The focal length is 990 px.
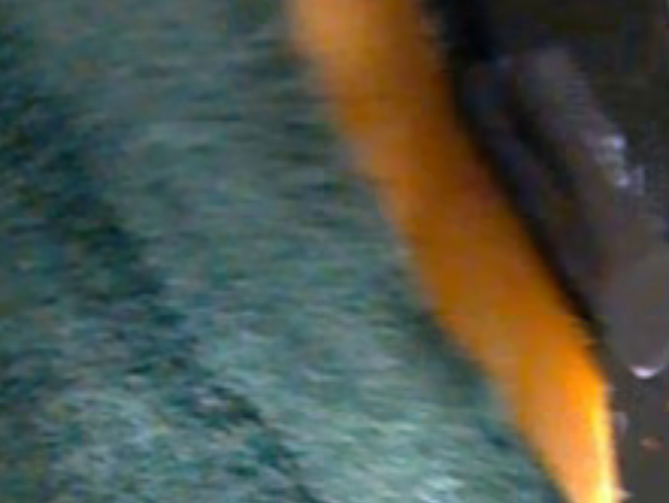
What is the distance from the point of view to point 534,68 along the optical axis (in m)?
0.092

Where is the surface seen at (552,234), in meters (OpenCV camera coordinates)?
(0.024, -0.002, 0.104)

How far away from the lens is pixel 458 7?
3.48 inches

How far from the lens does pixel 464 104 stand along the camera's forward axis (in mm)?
94

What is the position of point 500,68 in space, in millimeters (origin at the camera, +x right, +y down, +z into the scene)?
(16, -18, 92)

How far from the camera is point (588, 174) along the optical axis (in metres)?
0.099

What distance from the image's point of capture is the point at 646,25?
89mm

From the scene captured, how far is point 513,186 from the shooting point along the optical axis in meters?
0.100

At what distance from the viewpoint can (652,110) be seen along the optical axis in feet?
0.311

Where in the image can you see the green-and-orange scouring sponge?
(59, 213)

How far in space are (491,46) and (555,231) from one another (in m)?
0.023

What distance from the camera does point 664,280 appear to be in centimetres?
10.8
